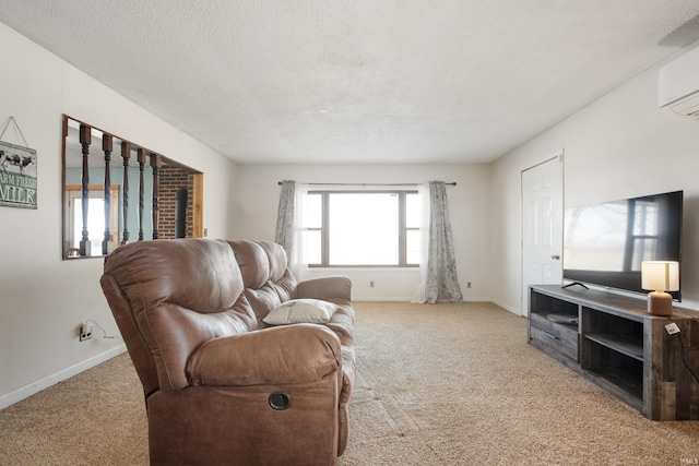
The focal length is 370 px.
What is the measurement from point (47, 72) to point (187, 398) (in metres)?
2.52

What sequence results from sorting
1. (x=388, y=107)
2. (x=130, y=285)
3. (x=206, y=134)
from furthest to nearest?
(x=206, y=134), (x=388, y=107), (x=130, y=285)

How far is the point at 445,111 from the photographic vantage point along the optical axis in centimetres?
369

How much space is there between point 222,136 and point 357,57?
2.58m

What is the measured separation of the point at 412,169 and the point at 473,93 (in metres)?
2.95

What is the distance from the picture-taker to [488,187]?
615 centimetres

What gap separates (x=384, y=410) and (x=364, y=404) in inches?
5.6

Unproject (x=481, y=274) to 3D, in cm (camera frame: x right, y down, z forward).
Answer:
(214, 68, 610)

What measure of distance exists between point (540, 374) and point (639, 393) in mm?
614

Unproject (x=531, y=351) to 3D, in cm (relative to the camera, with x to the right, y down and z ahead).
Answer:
(162, 106, 333)

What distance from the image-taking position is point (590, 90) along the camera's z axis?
3.14m

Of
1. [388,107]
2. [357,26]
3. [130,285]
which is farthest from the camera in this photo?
[388,107]

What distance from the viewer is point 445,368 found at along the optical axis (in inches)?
114

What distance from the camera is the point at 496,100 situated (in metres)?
3.41

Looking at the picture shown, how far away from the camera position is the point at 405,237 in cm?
629

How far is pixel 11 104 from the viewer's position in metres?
2.29

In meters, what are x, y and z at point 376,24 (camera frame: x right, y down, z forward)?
(0.16, -1.24, 2.22)

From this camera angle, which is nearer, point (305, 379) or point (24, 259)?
point (305, 379)

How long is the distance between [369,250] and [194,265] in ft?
16.2

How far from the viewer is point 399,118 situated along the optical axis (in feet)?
12.7

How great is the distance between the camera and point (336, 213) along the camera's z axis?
6.31 m

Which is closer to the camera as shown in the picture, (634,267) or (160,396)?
(160,396)

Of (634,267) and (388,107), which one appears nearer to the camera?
(634,267)
